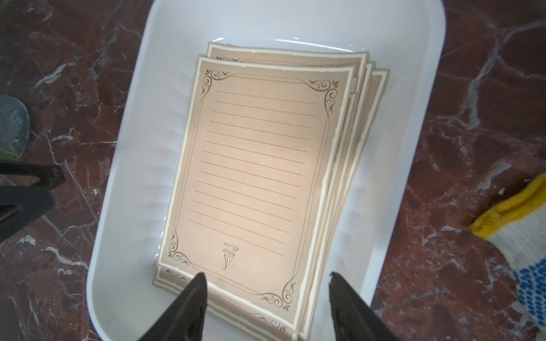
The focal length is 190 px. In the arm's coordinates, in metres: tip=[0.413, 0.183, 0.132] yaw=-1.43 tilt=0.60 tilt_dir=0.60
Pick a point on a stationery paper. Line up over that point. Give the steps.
Stationery paper: pixel (251, 165)
Spot straight below the gripper: (298, 230)
Offset right in the image ≈ -0.054 m
Offset up in the image ≈ 0.065 m
Image right, in the arm's axes = (cos(yaw), sin(yaw)) = (cos(-1.43), sin(-1.43)) = (0.140, -0.990)
Image up, in the arm's axes = (-sin(yaw), cos(yaw)) = (0.990, 0.140)
Move = offset right × image right + offset up × image up = -0.054 × (0.140, -0.990) + 0.065 × (0.990, 0.140) = (0.057, 0.063) m
Goal = tip + move = (0.413, 0.183) + (0.057, 0.063) = (0.470, 0.246) m
Distance to move = √(0.057² + 0.063²) = 0.085 m
Lined up before moving (within 0.02 m)? 0.085 ≥ 0.02, so no
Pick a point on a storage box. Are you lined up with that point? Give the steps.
Storage box: pixel (124, 207)
Spot straight below the gripper: (298, 230)
Offset right in the image ≈ -0.182 m
Offset up in the image ≈ 0.021 m
Image right, in the arm's axes = (cos(yaw), sin(yaw)) = (cos(-1.43), sin(-1.43)) = (0.140, -0.990)
Image up, in the arm's axes = (-sin(yaw), cos(yaw)) = (0.990, 0.140)
Move = offset right × image right + offset up × image up = -0.182 × (0.140, -0.990) + 0.021 × (0.990, 0.140) = (-0.005, 0.183) m
Goal = tip + move = (0.413, 0.183) + (-0.005, 0.183) = (0.408, 0.366) m
Distance to move = √((-0.005)² + 0.183²) = 0.183 m
Lined up (within 0.02 m)? 0.183 ≥ 0.02, so no
